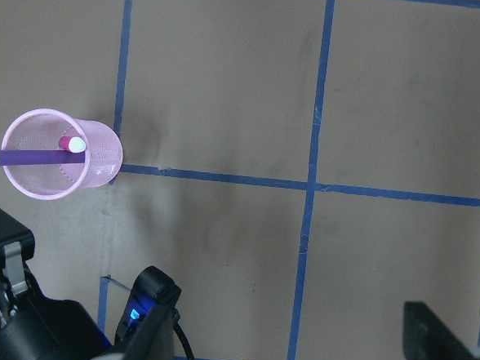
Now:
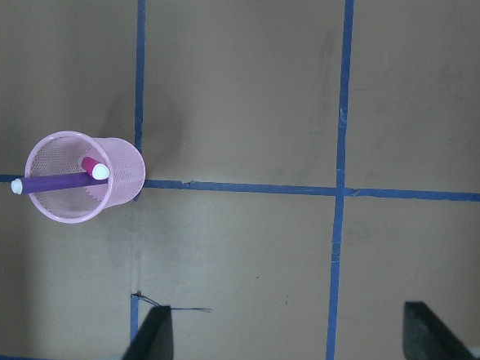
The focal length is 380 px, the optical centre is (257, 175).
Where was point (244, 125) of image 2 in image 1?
[222, 116]
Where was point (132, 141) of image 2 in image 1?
[111, 126]
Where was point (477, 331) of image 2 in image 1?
hidden
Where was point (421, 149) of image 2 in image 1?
[389, 150]
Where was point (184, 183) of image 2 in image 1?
[160, 169]
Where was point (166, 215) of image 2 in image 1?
[141, 200]
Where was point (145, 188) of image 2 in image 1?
[121, 172]
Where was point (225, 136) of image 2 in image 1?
[204, 126]
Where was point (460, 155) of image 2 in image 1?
[424, 158]
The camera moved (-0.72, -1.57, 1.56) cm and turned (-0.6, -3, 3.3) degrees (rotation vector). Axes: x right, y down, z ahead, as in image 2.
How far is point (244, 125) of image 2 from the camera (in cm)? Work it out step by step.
In image 1: (222, 116)
Lens distortion: small
Corrected for the turn = (222, 116) rotated by (0.6, 3, -3.3) degrees = (238, 114)
Shift in y = 114 - 125 = -11 px
Pixels from centre = 114 - 175 = -61 px
Depth = (focal length · move down - pixels from centre · move ahead) / shift = (380 · (-1.57) - (-61) · 1.56) / (-11) = (-596.6 - (-95.16)) / (-11) = -501.44 / (-11) = 45.6 cm
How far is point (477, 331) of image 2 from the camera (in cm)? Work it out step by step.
In image 1: hidden, so can't triangulate
Depth ≈ 45.4 cm
